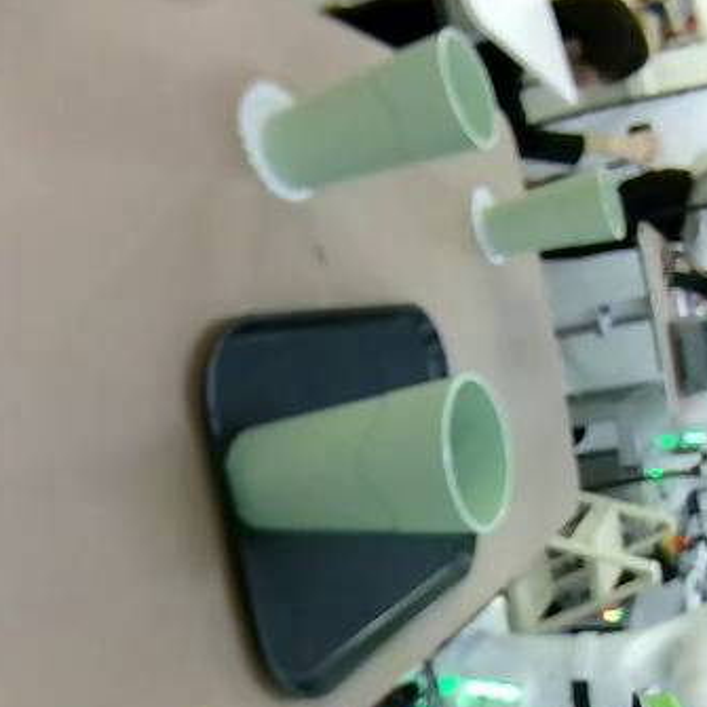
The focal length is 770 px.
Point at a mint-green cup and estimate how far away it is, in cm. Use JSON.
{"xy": [416, 456], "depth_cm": 38.9}
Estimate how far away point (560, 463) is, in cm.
104.5
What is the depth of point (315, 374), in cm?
56.9
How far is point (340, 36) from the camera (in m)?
0.66
